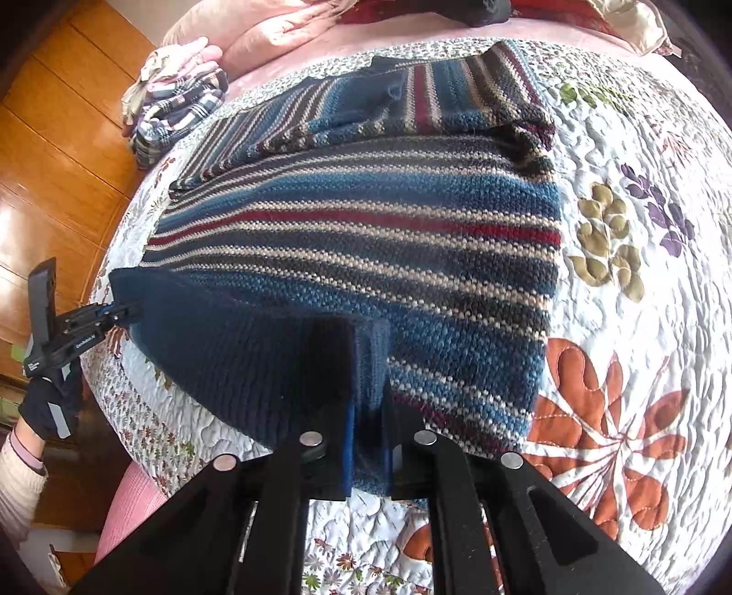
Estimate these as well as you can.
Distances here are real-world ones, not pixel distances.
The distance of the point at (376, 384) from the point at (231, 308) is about 0.108 m.
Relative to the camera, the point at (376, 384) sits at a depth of 0.108 m.
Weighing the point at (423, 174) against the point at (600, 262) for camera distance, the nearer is the point at (600, 262).
